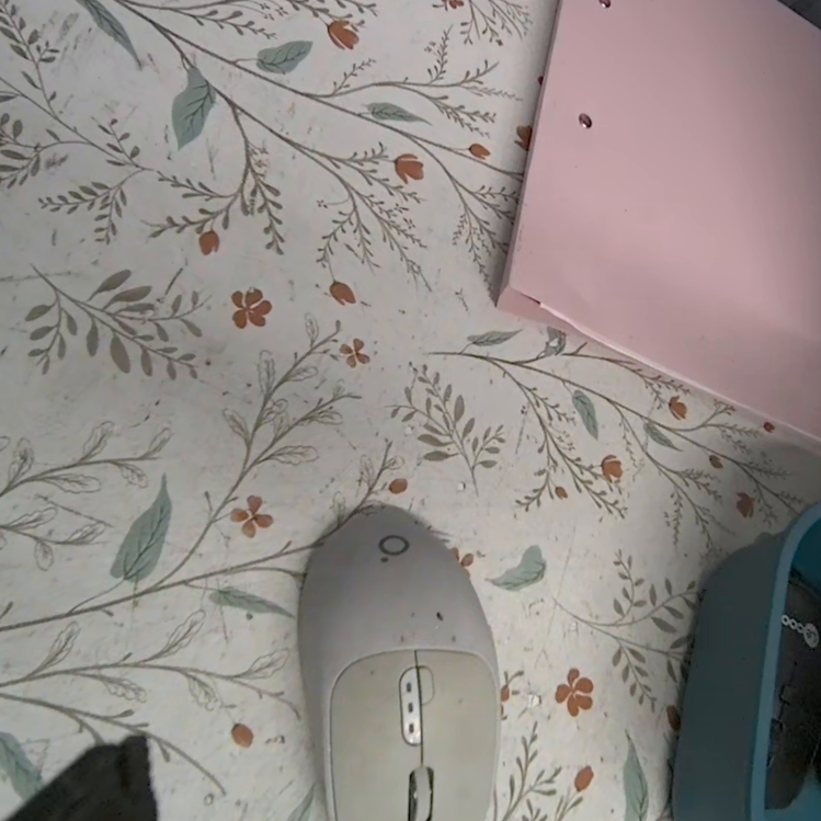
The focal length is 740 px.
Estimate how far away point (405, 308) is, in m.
0.330
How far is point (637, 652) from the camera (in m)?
0.318
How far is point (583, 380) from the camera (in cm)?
35.5
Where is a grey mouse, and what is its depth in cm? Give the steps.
Position in the image: (397, 651)
Endpoints: (306, 701), (497, 675)
Size in pixels = sqrt((497 - 306)^2 + (701 - 675)^2) = 193 px
True size ≈ 6.4 cm
Distance = focal length * true size / size in pixels = 740 * 6.4 / 193 = 24.5 cm
